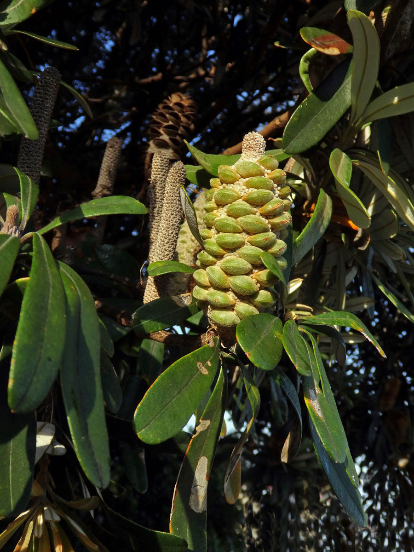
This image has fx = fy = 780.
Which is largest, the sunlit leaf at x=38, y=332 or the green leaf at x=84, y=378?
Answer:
the green leaf
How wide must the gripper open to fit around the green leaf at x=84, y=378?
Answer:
23 mm
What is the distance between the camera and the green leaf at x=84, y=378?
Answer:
475 mm
